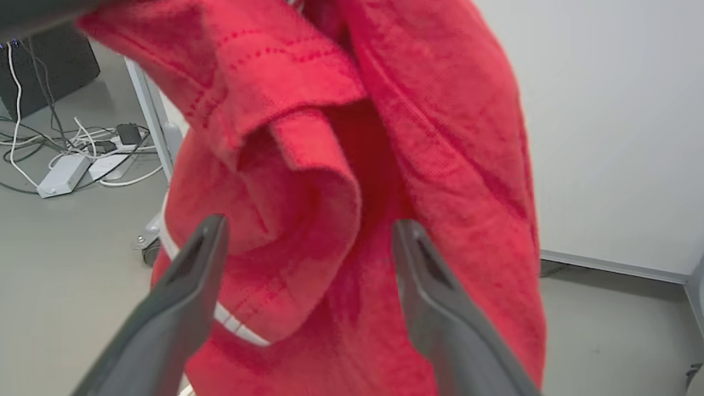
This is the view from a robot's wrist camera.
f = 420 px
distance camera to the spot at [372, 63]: 10.5 centimeters
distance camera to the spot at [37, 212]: 101.2 centimeters
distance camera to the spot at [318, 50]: 9.9 centimeters
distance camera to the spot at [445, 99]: 10.6 centimeters
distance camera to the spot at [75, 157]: 117.3 centimeters
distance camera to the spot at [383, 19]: 10.3 centimeters
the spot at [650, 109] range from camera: 54.5 centimeters
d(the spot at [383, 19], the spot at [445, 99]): 2.5 centimeters
